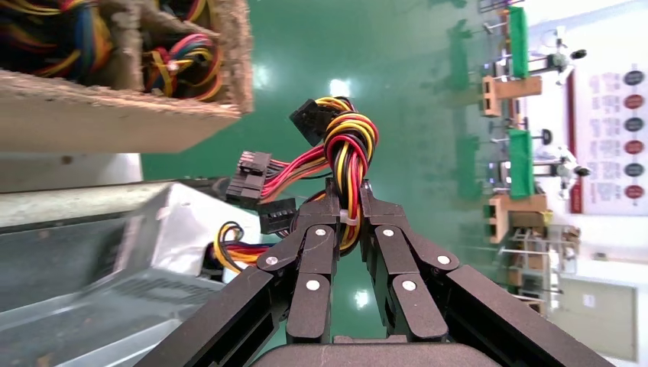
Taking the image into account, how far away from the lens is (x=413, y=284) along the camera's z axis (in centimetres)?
8.8

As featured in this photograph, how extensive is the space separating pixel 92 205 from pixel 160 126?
0.339ft

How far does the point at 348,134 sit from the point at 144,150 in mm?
323

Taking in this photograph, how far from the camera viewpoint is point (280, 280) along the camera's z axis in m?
0.099

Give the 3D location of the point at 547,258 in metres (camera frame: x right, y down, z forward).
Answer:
(3.180, 1.029, 4.747)

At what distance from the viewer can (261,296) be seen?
0.091m

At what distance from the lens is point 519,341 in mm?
75

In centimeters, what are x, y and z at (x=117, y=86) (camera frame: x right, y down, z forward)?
(-18.0, -8.7, 28.5)

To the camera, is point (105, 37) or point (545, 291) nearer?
point (105, 37)

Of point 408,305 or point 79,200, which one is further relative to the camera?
point 79,200

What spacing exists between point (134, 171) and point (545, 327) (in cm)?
56.9

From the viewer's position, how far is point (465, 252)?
13.399 feet

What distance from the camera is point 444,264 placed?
0.098 metres

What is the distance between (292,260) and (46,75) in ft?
0.938

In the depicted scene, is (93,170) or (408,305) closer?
(408,305)

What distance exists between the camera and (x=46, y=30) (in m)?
0.258

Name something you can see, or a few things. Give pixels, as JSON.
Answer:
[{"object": "wires", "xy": [348, 146]}, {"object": "grey box", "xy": [172, 230]}]

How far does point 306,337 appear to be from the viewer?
73 mm
